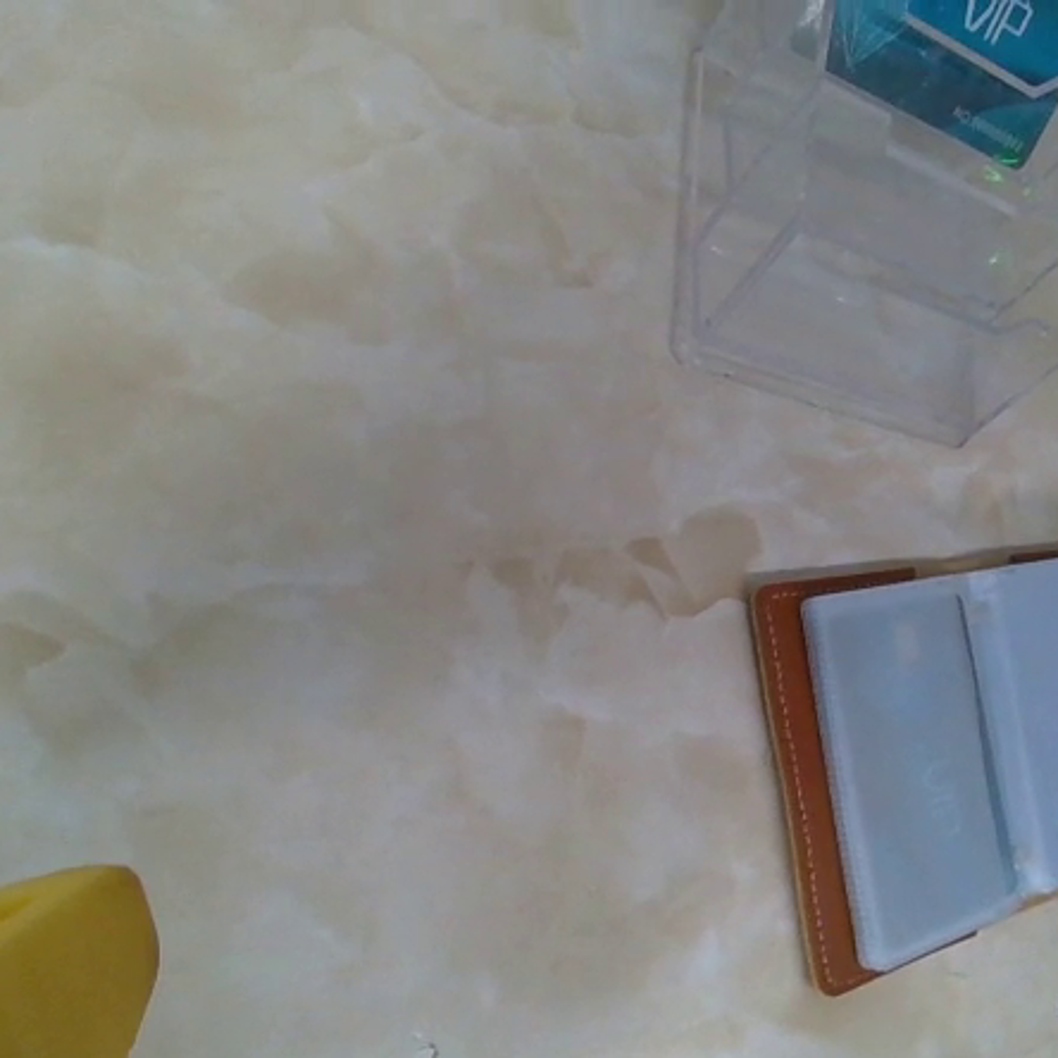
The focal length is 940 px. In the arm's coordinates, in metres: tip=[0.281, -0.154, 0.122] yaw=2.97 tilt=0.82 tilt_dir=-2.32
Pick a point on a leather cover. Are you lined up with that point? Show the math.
Leather cover: pixel (835, 966)
Spot straight below the gripper: (337, 844)
Offset right in the picture: about 0.122 m
Offset up in the picture: about -0.033 m
Picture right, in the arm's axes = (cos(yaw), sin(yaw)) = (cos(2.97), sin(2.97)) = (-0.985, 0.171)
Picture up, in the arm's axes = (-sin(yaw), cos(yaw)) = (-0.171, -0.985)
Move = offset right * picture right + offset up * picture up = 0.122 * (-0.985, 0.171) + (-0.033) * (-0.171, -0.985) = (-0.115, 0.053) m
New position = tip + move = (0.281, -0.154) + (-0.115, 0.053) = (0.166, -0.101) m
Length of the move = sqrt((-0.115)^2 + 0.053^2) = 0.127 m
Lined up (within 0.02 m)? 0.127 >= 0.02, so no
